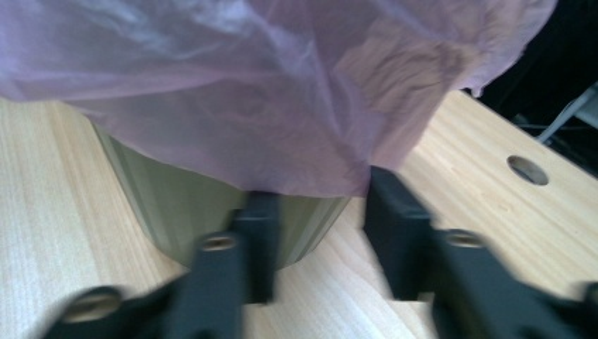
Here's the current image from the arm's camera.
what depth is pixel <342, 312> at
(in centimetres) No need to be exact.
20
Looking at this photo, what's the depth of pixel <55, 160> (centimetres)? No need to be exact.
24
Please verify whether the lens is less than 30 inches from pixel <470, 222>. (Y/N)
Y
